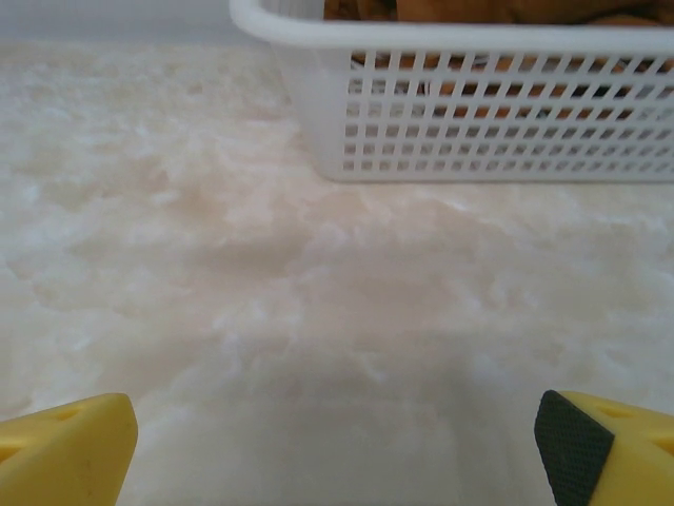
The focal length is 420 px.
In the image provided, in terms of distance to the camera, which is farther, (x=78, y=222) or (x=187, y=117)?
(x=187, y=117)

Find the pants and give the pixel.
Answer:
(421, 8)

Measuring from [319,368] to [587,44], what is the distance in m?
0.171

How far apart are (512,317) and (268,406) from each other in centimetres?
12.2

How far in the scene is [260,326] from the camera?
0.192m

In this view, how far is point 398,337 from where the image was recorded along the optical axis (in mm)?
191

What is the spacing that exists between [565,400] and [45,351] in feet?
0.655

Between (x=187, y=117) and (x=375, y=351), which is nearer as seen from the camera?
(x=375, y=351)

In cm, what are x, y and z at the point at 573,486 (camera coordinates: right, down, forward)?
(4.7, 4.6, 8.2)

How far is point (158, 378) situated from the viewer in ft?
0.570

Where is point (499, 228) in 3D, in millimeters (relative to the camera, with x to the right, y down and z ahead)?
(94, -17, 240)

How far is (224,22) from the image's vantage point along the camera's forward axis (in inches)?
15.49

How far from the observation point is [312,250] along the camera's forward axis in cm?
22.4

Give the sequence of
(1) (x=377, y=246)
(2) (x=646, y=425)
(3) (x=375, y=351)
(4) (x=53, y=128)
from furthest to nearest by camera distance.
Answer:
(4) (x=53, y=128)
(1) (x=377, y=246)
(3) (x=375, y=351)
(2) (x=646, y=425)

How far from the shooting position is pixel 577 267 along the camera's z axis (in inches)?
8.78

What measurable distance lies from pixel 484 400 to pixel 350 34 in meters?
0.157

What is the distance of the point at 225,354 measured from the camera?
183mm

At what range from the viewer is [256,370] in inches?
7.02
